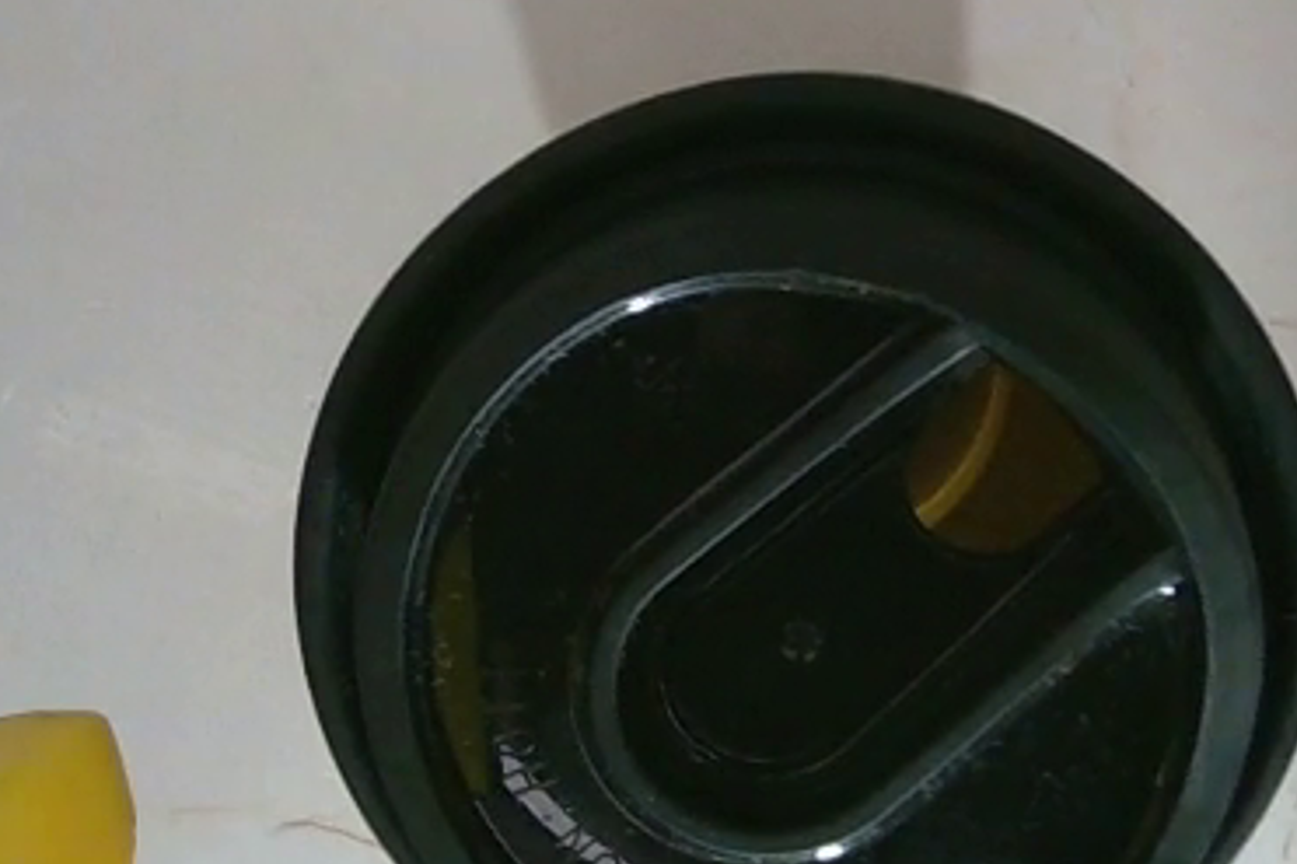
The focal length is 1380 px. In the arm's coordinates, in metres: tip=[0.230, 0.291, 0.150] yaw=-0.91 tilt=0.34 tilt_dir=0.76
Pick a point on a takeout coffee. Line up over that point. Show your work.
Takeout coffee: at (812, 557)
Spot straight below the gripper: (769, 710)
Gap right in the picture ~ 0.003 m
Gap up in the picture ~ 0.013 m
Picture right, in the arm's axes = (cos(yaw), sin(yaw)) = (cos(-0.91), sin(-0.91)) = (0.614, -0.790)
Picture up, in the arm's axes = (-sin(yaw), cos(yaw)) = (0.790, 0.614)
Move = gap right * picture right + gap up * picture up = 0.003 * (0.614, -0.790) + 0.013 * (0.790, 0.614) = (0.012, 0.006) m
New position = tip + move = (0.230, 0.291) + (0.012, 0.006) = (0.242, 0.297) m
Distance to move = sqrt(0.012**2 + 0.006**2) = 0.013 m
Already lined up (within 0.02 m)? 0.013 < 0.02, so yes
